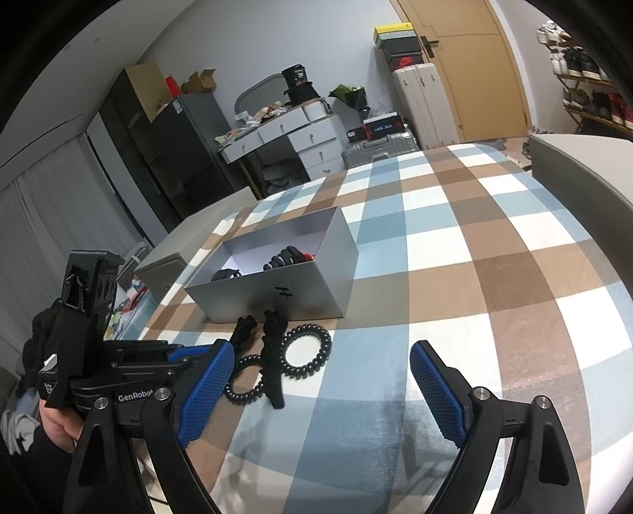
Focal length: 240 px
The estimated depth of the spot at column 230, row 168 from the camera is 1.92 m.
From the lens, the spot at column 369, row 298 is about 0.22 m away.
The estimated depth of the spot at column 257, row 129 from the camera is 1.56 m.
Relative to the camera, the spot at column 259, row 186 sits at a depth of 2.13 m.
